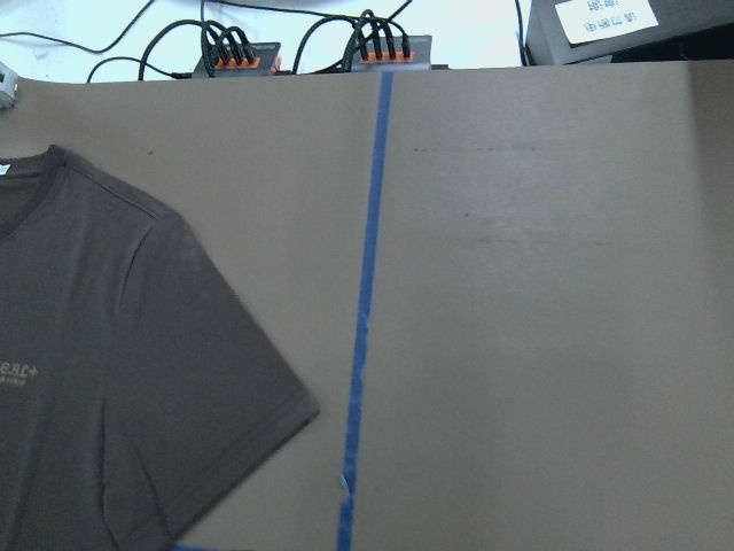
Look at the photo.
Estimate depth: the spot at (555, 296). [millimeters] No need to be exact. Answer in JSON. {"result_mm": 392}
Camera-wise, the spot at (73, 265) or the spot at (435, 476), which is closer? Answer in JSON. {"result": "spot at (435, 476)"}
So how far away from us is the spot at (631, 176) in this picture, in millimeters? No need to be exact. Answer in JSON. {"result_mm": 408}
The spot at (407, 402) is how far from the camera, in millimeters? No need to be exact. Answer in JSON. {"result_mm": 387}
